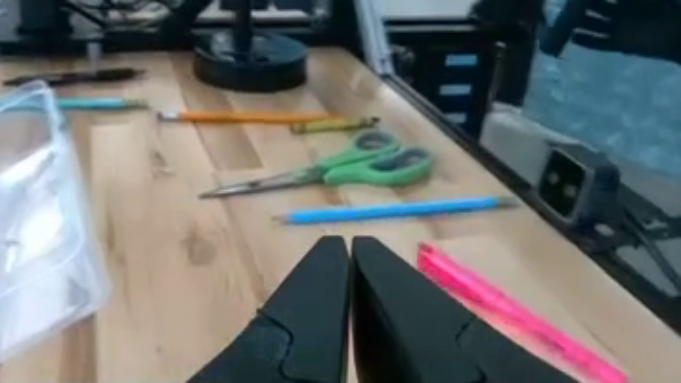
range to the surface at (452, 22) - 91.4 cm
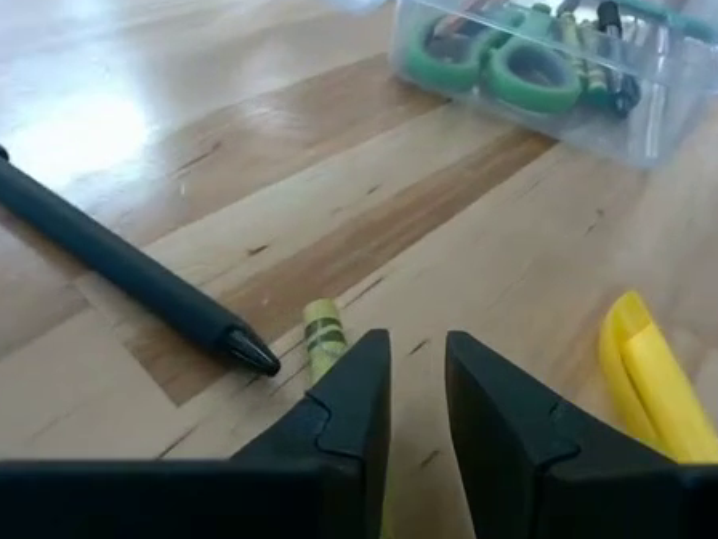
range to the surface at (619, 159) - 16.9 cm
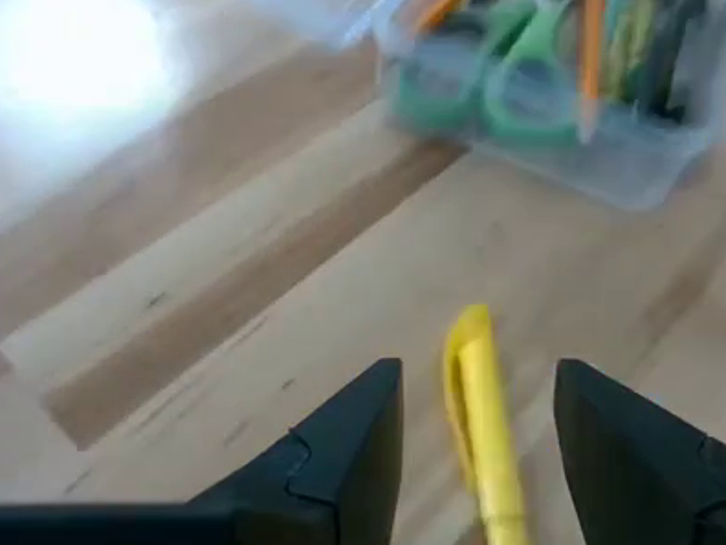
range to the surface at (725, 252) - 20.9 cm
